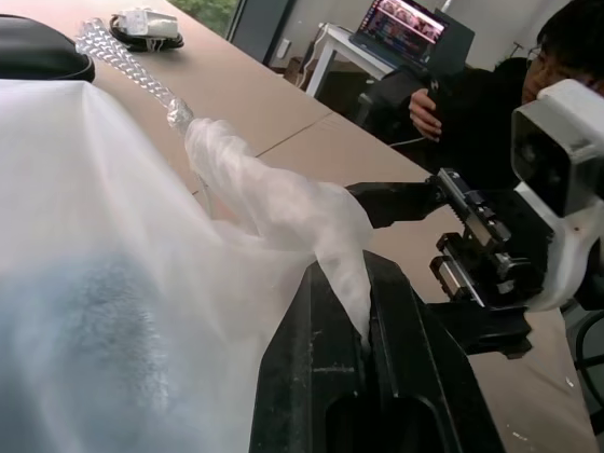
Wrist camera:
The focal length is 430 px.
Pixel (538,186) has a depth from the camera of 167 millimetres.
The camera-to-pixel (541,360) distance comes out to 372 millimetres.
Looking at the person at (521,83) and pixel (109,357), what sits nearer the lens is pixel (109,357).
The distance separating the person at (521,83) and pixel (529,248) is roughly 993 millimetres.
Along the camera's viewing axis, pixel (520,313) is 182 millimetres out.
